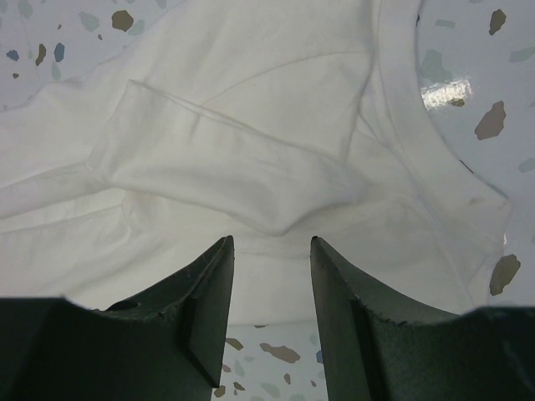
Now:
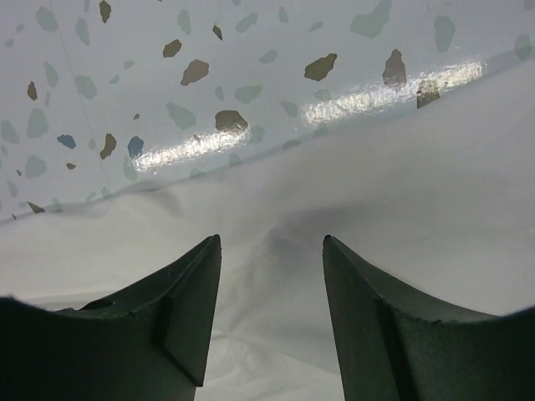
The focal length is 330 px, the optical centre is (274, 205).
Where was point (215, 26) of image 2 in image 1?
out of view
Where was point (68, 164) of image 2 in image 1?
[13, 74]
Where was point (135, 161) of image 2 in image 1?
[59, 64]
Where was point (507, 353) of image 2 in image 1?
on the gripper
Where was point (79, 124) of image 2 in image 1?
[21, 40]
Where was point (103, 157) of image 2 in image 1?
[37, 64]
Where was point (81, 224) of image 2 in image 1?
[22, 123]
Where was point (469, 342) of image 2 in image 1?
on the gripper
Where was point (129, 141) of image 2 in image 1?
[54, 48]
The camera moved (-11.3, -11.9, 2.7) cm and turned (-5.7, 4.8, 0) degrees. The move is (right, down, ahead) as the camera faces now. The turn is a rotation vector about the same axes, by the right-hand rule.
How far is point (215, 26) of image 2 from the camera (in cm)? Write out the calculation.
Same point in image 1: out of view, so can't triangulate
Depth: about 19.2 cm
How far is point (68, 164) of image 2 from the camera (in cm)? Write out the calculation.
Same point in image 1: (13, 74)
Lens distortion: small
With the camera's turn undone = (13, 74) rotated by (5.7, -4.8, 0) degrees = (-50, 22)
Parallax in y = 22 - 164 = -142 px
Pixels from centre = 22 - 205 = -183 px
Depth = (focal length * move down - pixels from centre * move ahead) / parallax = (330 * (-11.9) - (-183) * 2.7) / (-142) = (-3927 - (-494.1)) / (-142) = -3432.9 / (-142) = 24.2 cm
